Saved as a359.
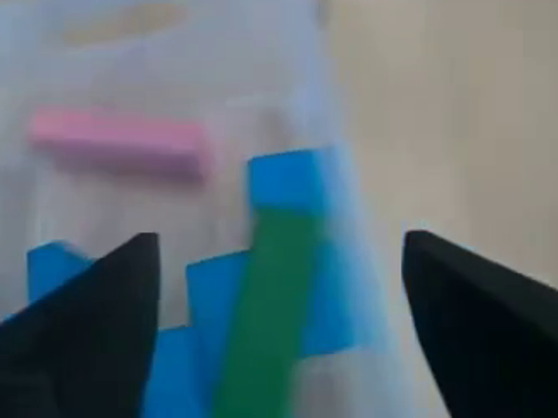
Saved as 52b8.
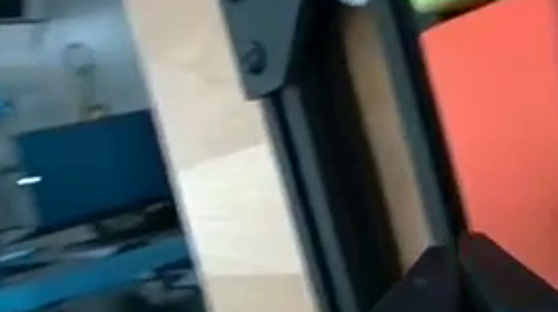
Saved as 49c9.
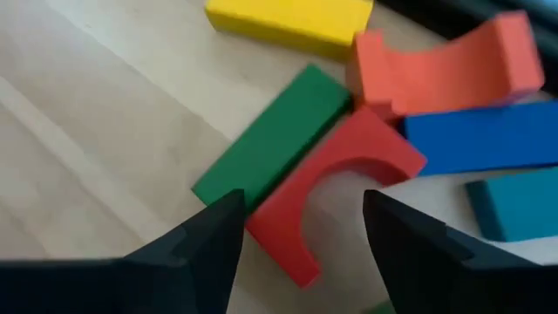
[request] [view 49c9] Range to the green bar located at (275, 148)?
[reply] Close to 118 millimetres.
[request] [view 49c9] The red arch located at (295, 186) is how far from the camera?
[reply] About 102 millimetres from the camera.
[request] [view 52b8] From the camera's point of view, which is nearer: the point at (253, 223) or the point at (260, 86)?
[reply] It's the point at (260, 86).
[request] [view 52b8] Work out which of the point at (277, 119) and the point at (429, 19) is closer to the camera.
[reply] the point at (429, 19)
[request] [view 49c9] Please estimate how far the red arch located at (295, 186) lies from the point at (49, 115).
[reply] Estimated: 146 millimetres.
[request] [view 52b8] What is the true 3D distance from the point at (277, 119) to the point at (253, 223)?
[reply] Just about 76 millimetres.
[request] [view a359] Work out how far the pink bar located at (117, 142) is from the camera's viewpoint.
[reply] 212 millimetres.
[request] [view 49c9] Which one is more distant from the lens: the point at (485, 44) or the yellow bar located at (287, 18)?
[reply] The more distant is the yellow bar located at (287, 18).
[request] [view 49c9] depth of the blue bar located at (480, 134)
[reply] Depth: 111 millimetres.
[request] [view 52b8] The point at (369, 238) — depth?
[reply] Estimated at 191 millimetres.
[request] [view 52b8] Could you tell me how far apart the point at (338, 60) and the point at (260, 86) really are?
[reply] Straight line: 23 millimetres.
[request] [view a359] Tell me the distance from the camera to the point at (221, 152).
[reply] The camera is 238 millimetres from the point at (221, 152).
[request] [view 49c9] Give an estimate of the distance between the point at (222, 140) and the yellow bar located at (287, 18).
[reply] About 64 millimetres, straight-line.
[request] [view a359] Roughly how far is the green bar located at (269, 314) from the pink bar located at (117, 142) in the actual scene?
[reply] approx 91 millimetres
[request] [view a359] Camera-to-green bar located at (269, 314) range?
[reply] The green bar located at (269, 314) sits about 181 millimetres away.
